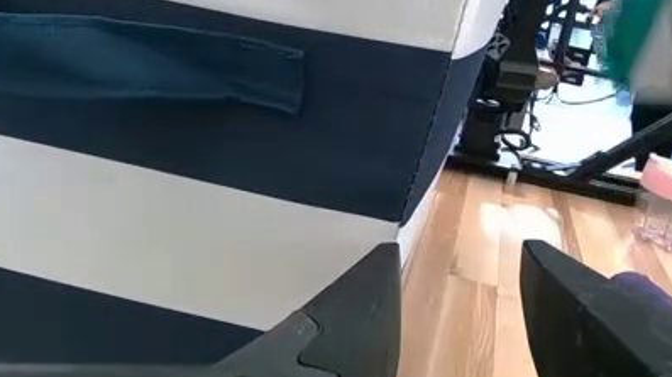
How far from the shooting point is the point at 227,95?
20.5 centimetres

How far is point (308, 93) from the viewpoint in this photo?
19.9 cm

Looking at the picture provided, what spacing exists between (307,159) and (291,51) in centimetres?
4.2

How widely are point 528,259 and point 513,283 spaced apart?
1.399 feet

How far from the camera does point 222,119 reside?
21.5 cm

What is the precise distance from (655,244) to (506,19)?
331 mm

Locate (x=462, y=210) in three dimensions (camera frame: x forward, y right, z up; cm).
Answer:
(63.7, 15.1, -2.6)

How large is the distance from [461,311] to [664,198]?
33.3cm

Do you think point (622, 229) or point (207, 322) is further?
point (622, 229)

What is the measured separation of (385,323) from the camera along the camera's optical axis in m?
0.08

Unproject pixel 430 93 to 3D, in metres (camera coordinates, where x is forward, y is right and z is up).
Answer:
(0.186, 0.033, 0.033)

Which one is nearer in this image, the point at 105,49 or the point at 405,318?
the point at 105,49

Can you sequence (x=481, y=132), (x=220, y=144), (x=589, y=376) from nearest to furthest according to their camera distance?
1. (x=589, y=376)
2. (x=220, y=144)
3. (x=481, y=132)

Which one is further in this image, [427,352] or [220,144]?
[427,352]

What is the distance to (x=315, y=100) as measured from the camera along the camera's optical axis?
200 millimetres

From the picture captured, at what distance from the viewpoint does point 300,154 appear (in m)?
0.21

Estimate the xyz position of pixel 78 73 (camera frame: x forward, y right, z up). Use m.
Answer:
(0.208, -0.090, 0.041)

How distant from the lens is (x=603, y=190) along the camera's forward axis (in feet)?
2.41

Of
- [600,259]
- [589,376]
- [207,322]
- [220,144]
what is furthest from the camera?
[600,259]

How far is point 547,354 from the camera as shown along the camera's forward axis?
3.41 inches

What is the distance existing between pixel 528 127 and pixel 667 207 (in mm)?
219

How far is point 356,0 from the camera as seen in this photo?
0.18m

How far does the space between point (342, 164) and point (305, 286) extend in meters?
0.06
